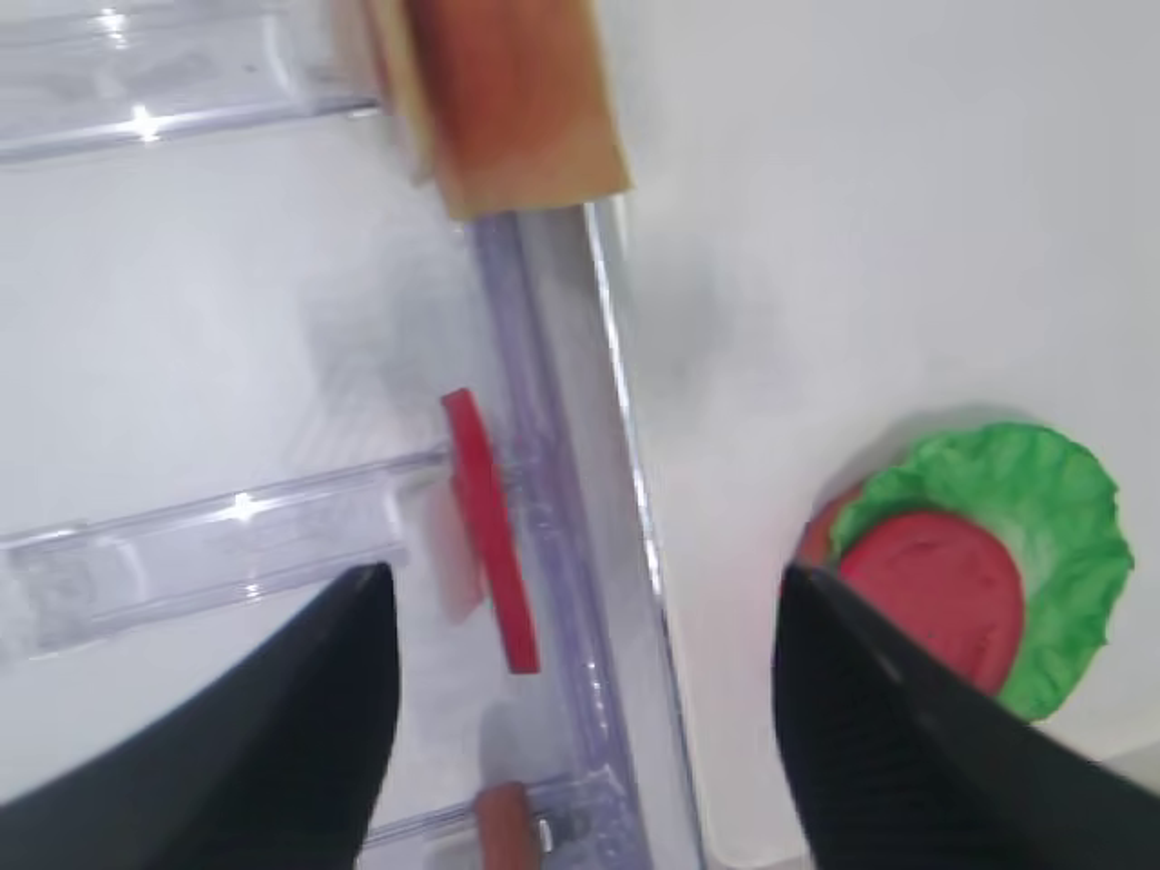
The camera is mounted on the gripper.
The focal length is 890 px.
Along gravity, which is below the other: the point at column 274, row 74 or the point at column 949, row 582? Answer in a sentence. The one that's lower is the point at column 274, row 74.
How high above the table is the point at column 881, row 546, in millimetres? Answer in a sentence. Measured up from the table, the point at column 881, row 546 is at 22 millimeters.
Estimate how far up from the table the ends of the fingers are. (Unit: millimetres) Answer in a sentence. To bring its tips level with the table, the hand must descend 169 millimeters.
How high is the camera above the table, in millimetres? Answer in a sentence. The camera is 279 millimeters above the table.
